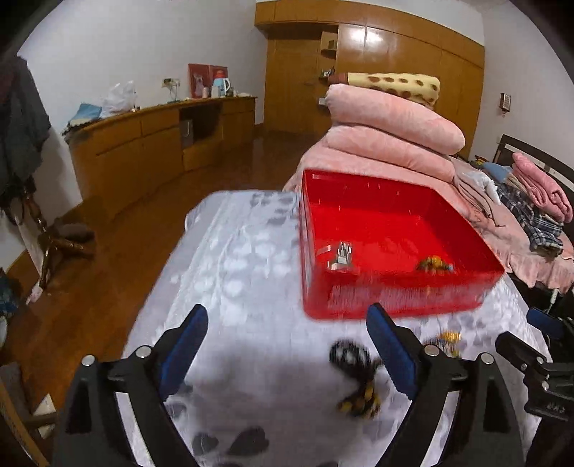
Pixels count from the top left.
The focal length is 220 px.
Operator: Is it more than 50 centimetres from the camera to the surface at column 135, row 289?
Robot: Yes
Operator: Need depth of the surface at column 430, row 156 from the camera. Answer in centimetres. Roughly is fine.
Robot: 76 centimetres
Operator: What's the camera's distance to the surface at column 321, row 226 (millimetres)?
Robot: 325 millimetres
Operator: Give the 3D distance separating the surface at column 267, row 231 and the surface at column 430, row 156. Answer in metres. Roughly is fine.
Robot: 0.88 metres
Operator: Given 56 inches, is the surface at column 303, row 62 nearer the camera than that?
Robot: No
